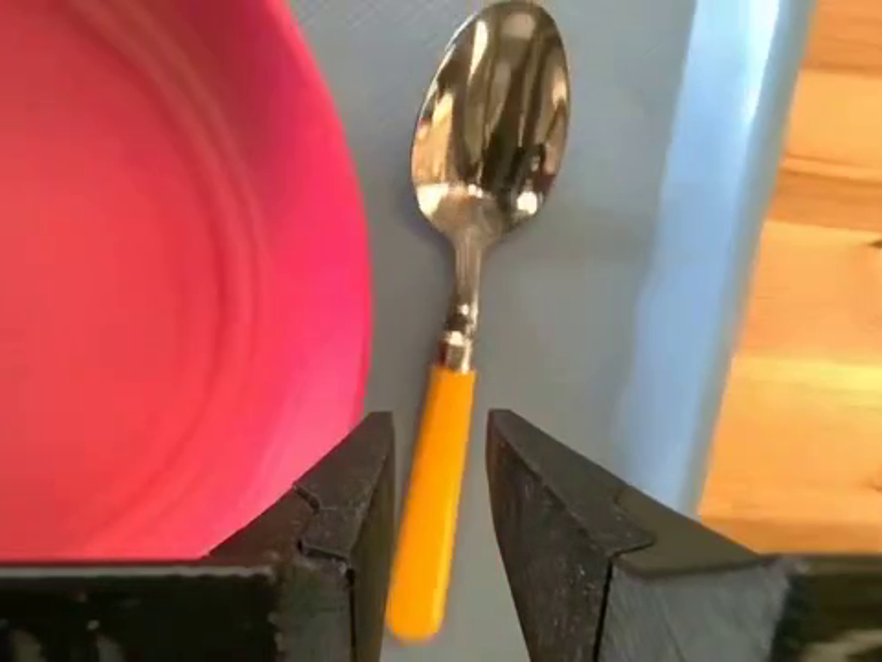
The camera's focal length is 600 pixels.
The gripper tips — how far from the round pink-red plate at (50, 276)? Give it in inches. -> 5 inches
What's the fingertip-to-target distance if the target is the orange-handled silver spoon at (469, 296)? Give it in inches. -> 3 inches
